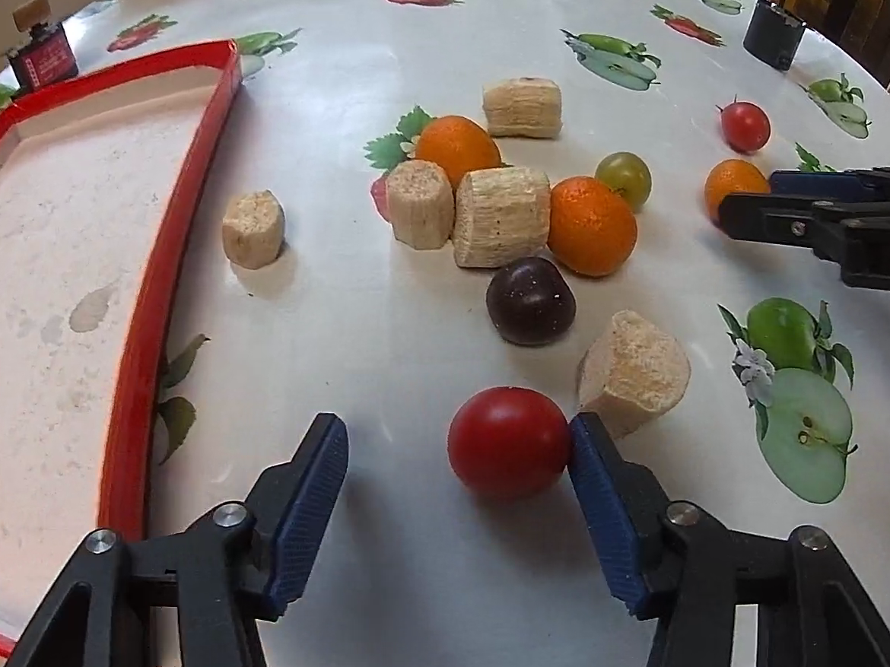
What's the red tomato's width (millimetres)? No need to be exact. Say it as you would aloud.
Thirty millimetres

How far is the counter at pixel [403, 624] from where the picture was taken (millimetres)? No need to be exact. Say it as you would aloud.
One hundred one millimetres

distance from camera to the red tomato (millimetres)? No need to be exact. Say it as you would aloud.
One hundred four millimetres

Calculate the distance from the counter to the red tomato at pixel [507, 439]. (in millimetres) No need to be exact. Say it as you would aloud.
Fifty-nine millimetres

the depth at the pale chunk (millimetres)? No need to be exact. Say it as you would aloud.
One hundred seventeen millimetres

